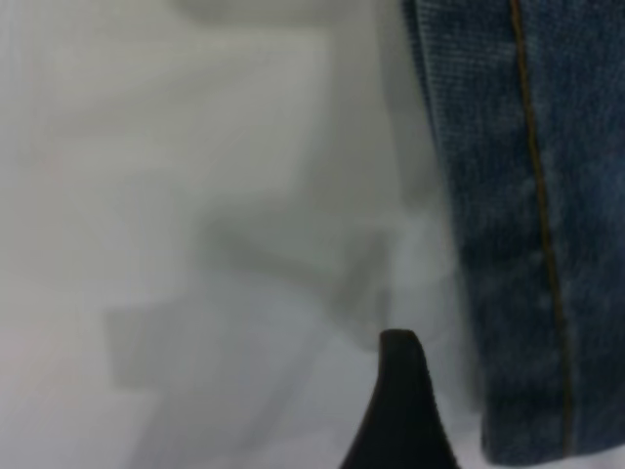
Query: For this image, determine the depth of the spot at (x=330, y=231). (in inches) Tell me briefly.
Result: In camera coordinates, the spot at (x=330, y=231) has a depth of 5.0 inches.
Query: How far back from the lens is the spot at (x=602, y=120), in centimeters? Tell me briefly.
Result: The range from the camera to the spot at (x=602, y=120) is 12.3 centimeters.
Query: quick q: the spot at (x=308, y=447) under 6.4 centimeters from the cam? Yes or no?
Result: no
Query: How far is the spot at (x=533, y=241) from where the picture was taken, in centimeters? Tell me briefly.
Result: Along the camera's viewing axis, the spot at (x=533, y=241) is 13.0 centimeters out.
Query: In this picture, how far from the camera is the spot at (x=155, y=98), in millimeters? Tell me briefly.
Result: The distance from the camera to the spot at (x=155, y=98) is 115 millimeters.
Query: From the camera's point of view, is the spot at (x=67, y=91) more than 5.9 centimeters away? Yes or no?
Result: yes
